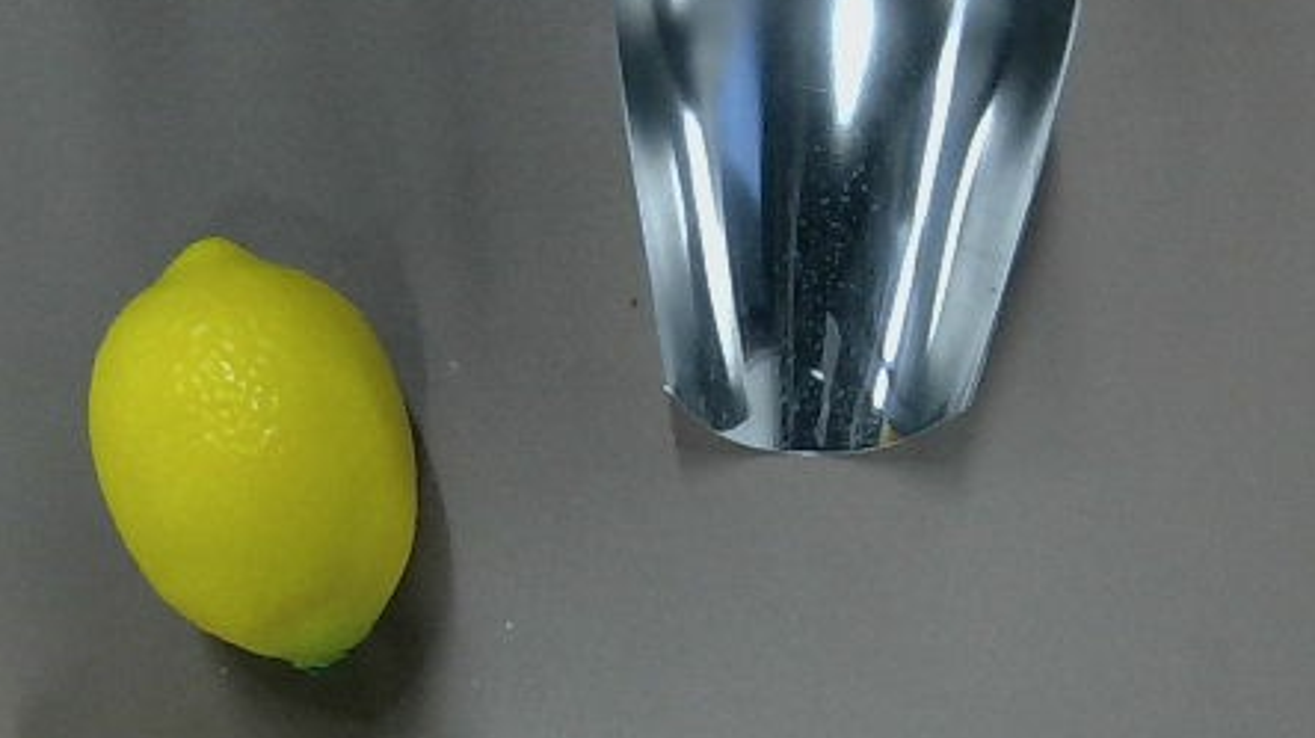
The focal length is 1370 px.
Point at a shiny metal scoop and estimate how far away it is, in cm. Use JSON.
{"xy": [848, 7], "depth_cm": 29.1}
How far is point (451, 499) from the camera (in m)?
0.337
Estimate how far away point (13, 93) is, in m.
0.330
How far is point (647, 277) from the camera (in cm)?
33.2
